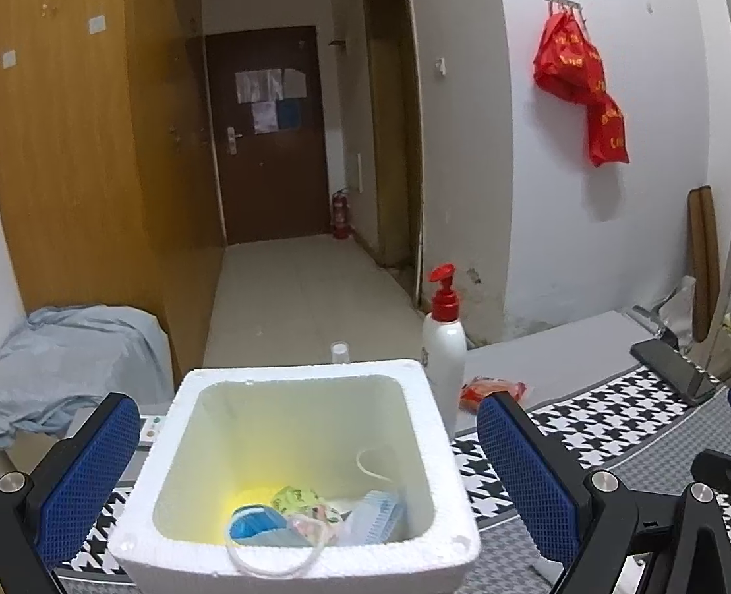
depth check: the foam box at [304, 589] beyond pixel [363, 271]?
No
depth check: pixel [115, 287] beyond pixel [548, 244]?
No
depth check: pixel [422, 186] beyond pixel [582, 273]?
Yes
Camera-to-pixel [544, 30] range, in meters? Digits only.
1.14
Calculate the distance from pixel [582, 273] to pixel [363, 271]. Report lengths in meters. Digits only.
1.72
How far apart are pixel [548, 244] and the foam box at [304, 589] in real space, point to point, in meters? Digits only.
1.57
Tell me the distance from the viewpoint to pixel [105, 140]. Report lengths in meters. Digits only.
1.03
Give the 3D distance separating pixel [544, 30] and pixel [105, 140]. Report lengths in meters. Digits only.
1.57
